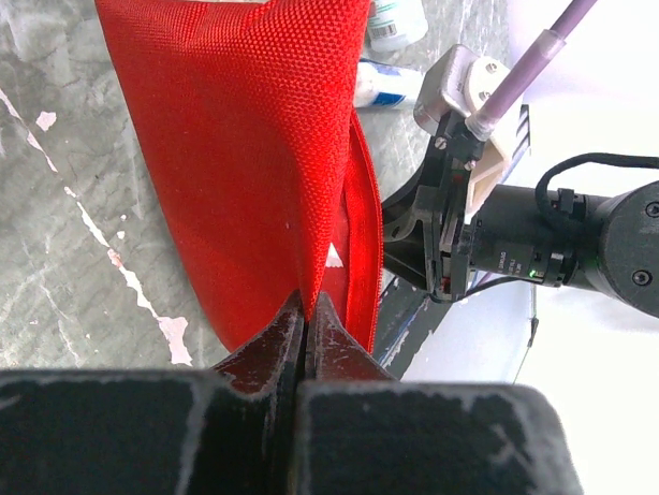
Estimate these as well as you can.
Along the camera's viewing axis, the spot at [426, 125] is 0.20 metres out.
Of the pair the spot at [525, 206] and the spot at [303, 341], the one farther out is the spot at [525, 206].
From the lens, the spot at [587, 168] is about 0.69 metres away.
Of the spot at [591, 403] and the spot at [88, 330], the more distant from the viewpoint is the spot at [591, 403].
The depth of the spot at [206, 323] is 0.26 metres.
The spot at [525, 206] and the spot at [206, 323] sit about 0.20 metres from each other.
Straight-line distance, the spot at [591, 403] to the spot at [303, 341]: 1.06 metres.
